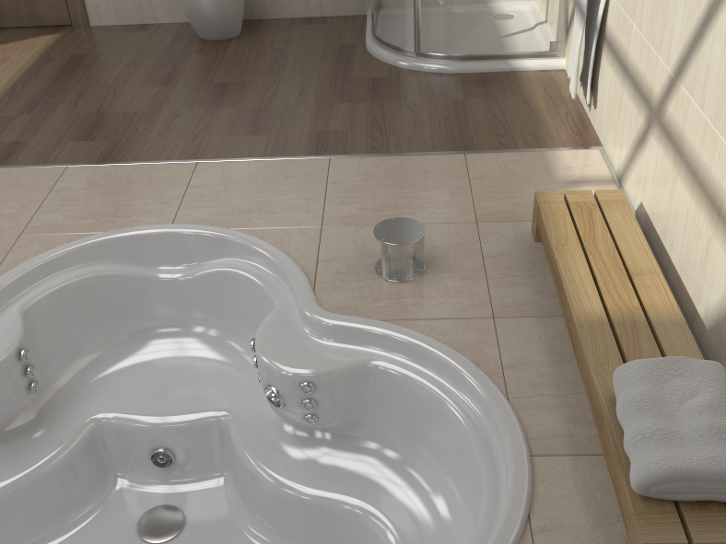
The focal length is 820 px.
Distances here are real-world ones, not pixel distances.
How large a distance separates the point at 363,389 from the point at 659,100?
1191mm

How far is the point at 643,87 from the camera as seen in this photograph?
2522mm

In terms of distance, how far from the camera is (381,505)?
219cm

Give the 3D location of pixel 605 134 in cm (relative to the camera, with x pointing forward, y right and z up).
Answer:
(298, 88, 50)

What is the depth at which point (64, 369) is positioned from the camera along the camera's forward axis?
2.63m

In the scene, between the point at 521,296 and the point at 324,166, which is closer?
the point at 521,296

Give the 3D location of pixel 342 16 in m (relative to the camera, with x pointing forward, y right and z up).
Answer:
(4.46, -0.11, 1.39)

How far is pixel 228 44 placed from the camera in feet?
13.7

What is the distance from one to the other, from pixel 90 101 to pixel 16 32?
4.10ft

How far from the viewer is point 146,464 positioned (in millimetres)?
2581

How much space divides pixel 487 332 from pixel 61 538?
1.43m

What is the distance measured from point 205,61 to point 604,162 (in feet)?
6.68

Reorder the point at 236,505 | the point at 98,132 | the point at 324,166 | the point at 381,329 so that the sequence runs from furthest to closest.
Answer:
the point at 98,132 → the point at 324,166 → the point at 236,505 → the point at 381,329

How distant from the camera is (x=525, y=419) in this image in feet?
6.21

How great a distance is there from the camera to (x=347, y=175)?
2.93 m

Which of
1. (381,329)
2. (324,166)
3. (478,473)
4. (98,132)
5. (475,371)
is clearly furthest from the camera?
(98,132)

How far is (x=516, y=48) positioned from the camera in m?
3.65

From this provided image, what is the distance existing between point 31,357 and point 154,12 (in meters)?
2.67

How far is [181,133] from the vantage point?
10.8ft

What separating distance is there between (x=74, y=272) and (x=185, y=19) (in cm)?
236

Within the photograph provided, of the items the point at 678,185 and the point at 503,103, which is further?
the point at 503,103

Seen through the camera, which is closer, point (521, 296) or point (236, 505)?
point (521, 296)

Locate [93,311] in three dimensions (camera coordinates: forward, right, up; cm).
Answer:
(265, -88, -13)
